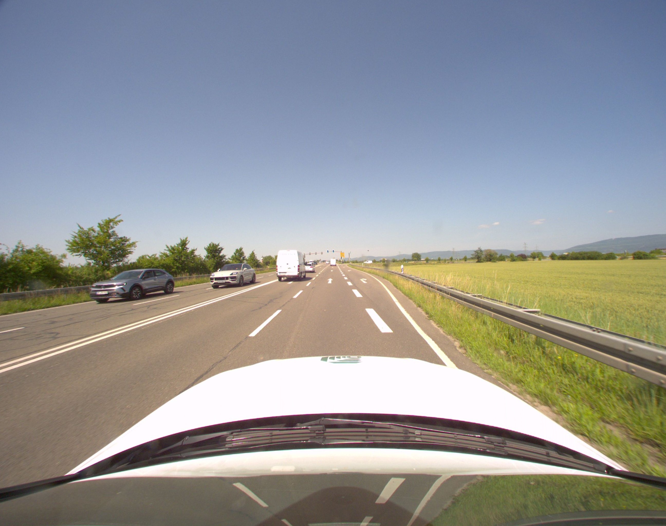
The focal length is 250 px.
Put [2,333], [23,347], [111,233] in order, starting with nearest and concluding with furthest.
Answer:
[23,347]
[2,333]
[111,233]

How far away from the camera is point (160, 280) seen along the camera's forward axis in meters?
14.1

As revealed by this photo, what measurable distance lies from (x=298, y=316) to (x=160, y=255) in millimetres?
28148

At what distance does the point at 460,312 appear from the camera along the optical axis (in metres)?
5.76

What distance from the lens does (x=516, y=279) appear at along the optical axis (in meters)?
27.2

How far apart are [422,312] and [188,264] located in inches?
1287

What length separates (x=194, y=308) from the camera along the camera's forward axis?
28.4 feet

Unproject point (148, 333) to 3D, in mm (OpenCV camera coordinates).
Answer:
(-4169, 1575, 5504)

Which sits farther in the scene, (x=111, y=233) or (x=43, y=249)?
(x=111, y=233)

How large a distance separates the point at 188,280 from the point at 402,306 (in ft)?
69.7

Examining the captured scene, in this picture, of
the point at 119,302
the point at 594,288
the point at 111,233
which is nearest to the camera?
the point at 119,302

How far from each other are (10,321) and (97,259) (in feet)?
51.3

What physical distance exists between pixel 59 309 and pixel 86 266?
1201cm

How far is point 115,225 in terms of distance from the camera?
21754 millimetres

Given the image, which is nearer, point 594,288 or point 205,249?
point 594,288

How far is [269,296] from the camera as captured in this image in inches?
454

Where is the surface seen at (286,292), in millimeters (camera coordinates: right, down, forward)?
(-2629, 1584, 12838)

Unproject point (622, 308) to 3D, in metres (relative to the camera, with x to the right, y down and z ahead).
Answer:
(10.33, 1.70, 9.04)

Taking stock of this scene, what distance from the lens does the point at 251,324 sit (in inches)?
246

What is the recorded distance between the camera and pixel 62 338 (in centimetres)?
541

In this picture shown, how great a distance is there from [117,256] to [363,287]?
21.6m

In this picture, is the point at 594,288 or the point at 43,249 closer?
the point at 43,249

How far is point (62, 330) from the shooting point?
6.12 m
